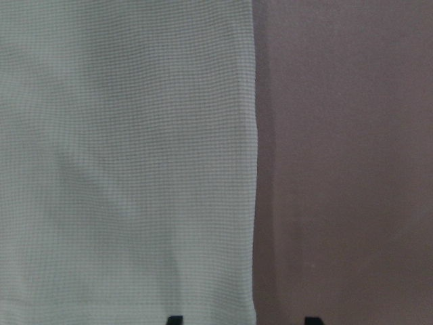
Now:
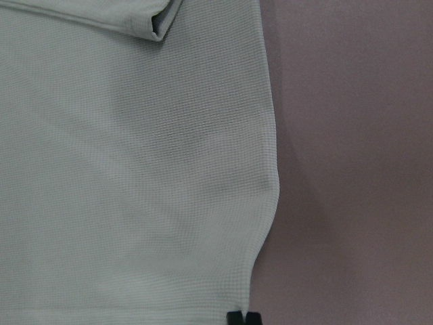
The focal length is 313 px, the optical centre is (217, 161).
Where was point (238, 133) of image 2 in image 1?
[203, 62]
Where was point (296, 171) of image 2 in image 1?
[279, 119]
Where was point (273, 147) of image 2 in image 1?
[250, 82]
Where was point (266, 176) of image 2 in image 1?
[239, 121]
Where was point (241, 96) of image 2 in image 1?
[210, 12]
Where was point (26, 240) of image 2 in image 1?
out of view
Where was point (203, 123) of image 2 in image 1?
[156, 45]
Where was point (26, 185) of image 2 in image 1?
out of view
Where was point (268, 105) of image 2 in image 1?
[246, 25]
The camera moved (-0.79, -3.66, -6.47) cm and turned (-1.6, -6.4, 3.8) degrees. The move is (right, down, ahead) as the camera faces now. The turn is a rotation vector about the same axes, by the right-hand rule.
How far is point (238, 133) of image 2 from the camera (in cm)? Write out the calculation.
Same point in image 1: (203, 62)
Lens distortion: small
Corrected for the turn = (203, 62) rotated by (1.6, 6.4, -3.8) degrees = (231, 52)
Disparity in y = 52 - 133 = -81 px
Pixels from centre = 52 - 161 = -109 px
Depth = (focal length * move down - pixels from centre * move ahead) / disparity = (313 * (-3.66) - (-109) * (-6.47)) / (-81) = (-1145.58 - 705.23) / (-81) = -1850.81 / (-81) = 22.8 cm
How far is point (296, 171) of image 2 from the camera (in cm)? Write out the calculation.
Same point in image 1: (279, 119)
Lens distortion: small
Corrected for the turn = (279, 119) rotated by (1.6, 6.4, -3.8) degrees = (313, 103)
Disparity in y = 103 - 171 = -68 px
Pixels from centre = 103 - 161 = -58 px
Depth = (focal length * move down - pixels from centre * move ahead) / disparity = (313 * (-3.66) - (-58) * (-6.47)) / (-68) = (-1145.58 - 375.26) / (-68) = -1520.84 / (-68) = 22.4 cm
